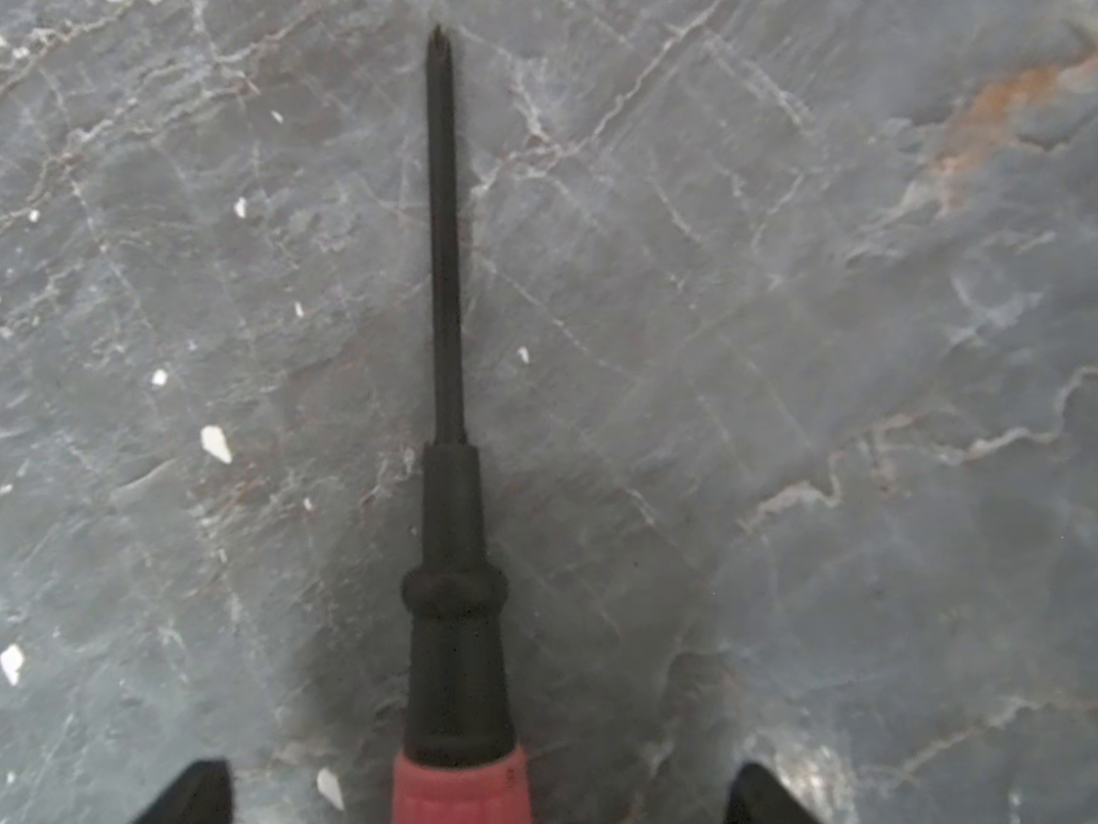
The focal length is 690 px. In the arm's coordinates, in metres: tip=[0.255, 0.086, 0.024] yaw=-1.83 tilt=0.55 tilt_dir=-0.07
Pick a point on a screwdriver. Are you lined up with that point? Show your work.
Screwdriver: at (453, 531)
Going straight down, the gripper lands at: (477, 789)
Gap right in the picture ≈ -0.004 m
Gap up in the picture ≈ 0.032 m
Picture right, in the arm's axes = (cos(yaw), sin(yaw)) = (cos(-1.83), sin(-1.83)) = (-0.256, -0.967)
Picture up, in the arm's axes = (-sin(yaw), cos(yaw)) = (0.967, -0.256)
Move = gap right · picture right + gap up · picture up = -0.004 · (-0.256, -0.967) + 0.032 · (0.967, -0.256) = (0.032, -0.004) m
Goal = tip + move = (0.255, 0.086) + (0.032, -0.004) = (0.287, 0.082) m
Distance to move = √(0.032² + (-0.004)²) = 0.032 m
Lined up (within 0.02 m)? 0.032 ≥ 0.02, so no
